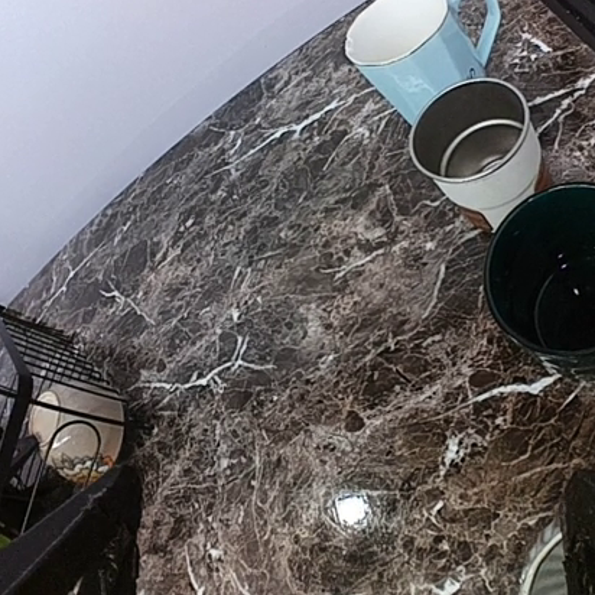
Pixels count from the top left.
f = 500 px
<question>Looking down the gripper's axis, how far ahead of the tips is the dark mug? Use centimeters.</question>
<answer>Approximately 18.8 centimeters.</answer>
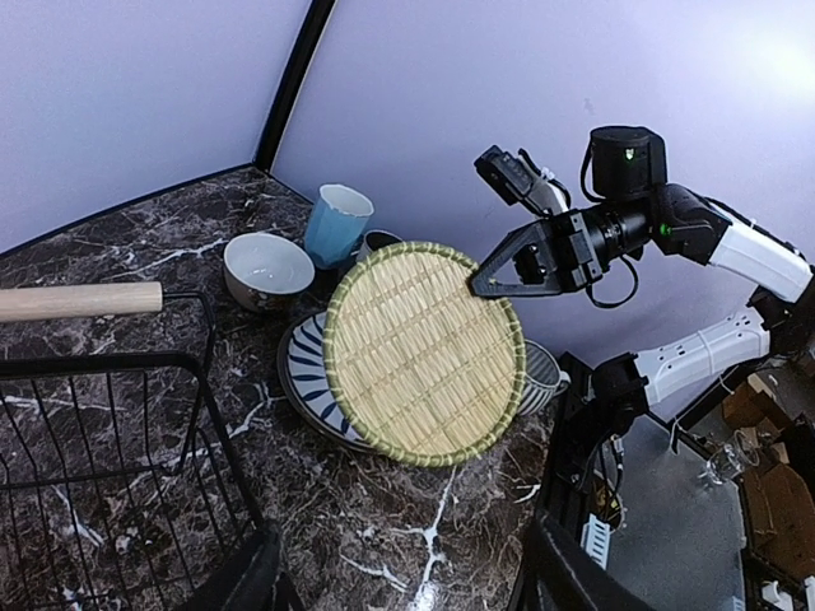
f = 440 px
<question>Looking down the gripper's axis, how far ahead of the tips is the plate located at <301, 368>? Use centimeters.</question>
<answer>Approximately 34.0 centimeters.</answer>
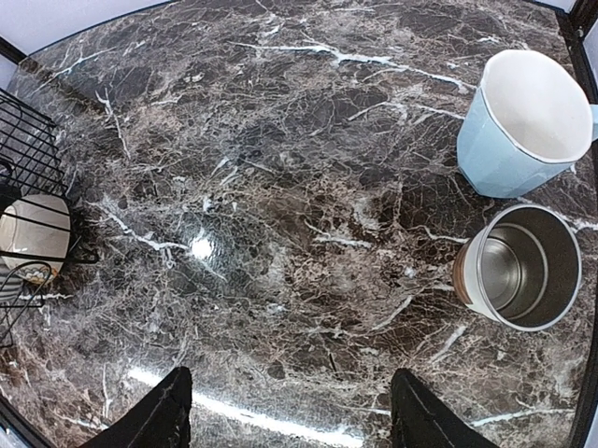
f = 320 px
<question>Looking down the gripper's axis, how far ahead of the tips is the light blue cup? Use centimeters.</question>
<answer>Approximately 15.2 centimeters.</answer>
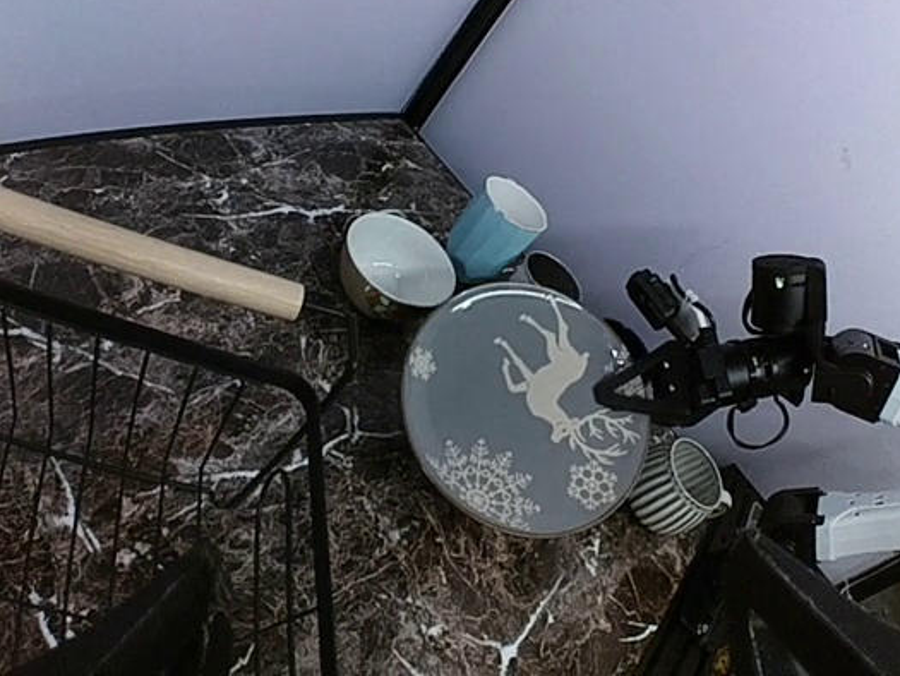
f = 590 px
<question>Looking down the gripper's axis, how far ahead of the tips is the dish rack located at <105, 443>? Use centimeters.</question>
<answer>Approximately 19.3 centimeters.</answer>
